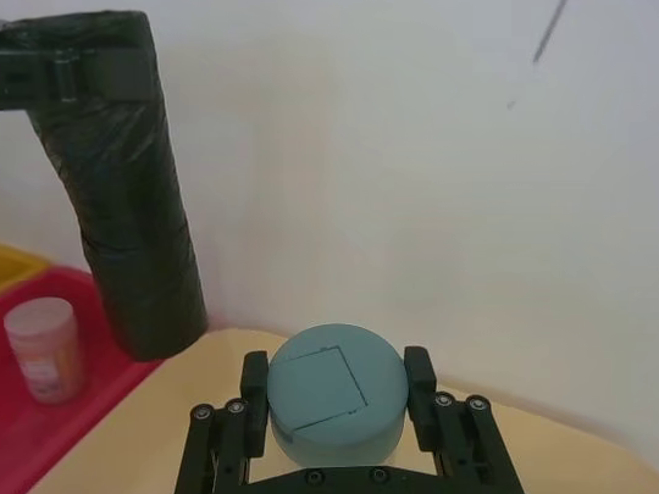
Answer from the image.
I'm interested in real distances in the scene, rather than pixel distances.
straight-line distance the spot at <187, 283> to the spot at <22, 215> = 33.0 centimeters
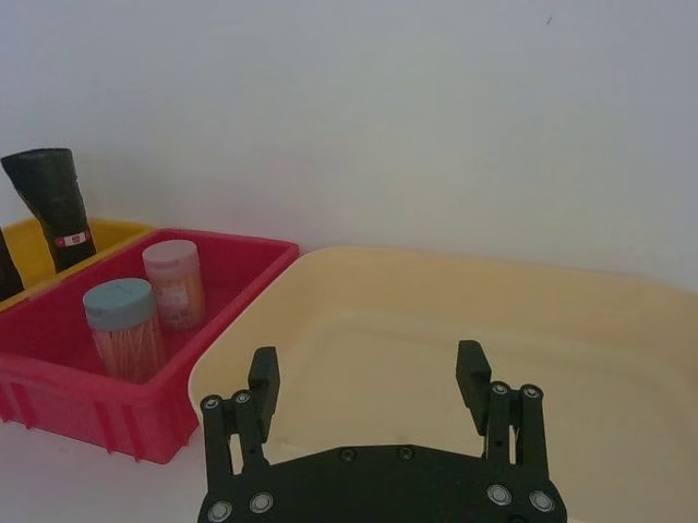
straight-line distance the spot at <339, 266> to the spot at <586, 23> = 28.3 centimeters
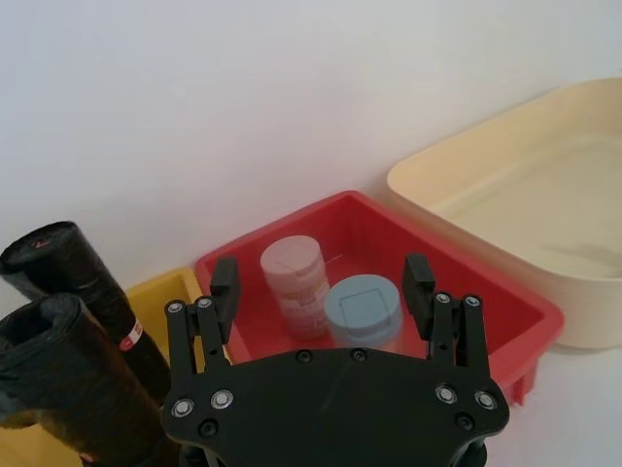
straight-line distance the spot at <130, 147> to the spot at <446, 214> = 35.9 centimeters
